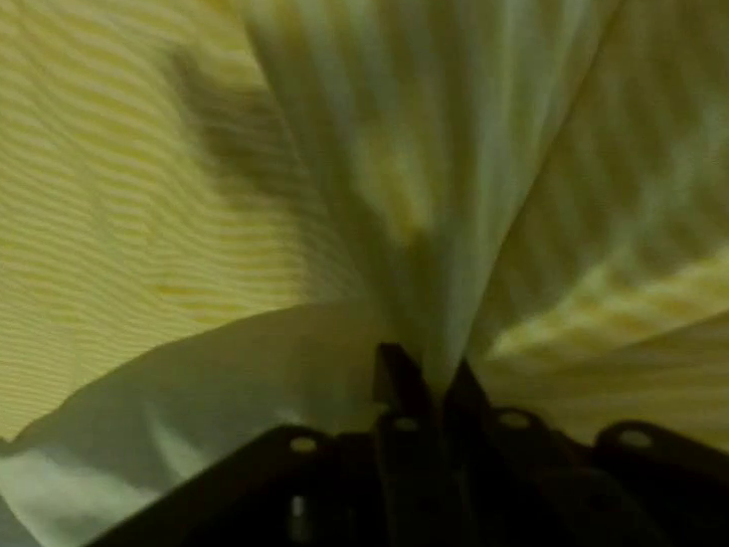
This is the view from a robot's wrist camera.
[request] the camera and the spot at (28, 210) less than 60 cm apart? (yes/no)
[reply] yes
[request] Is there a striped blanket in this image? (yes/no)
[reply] yes
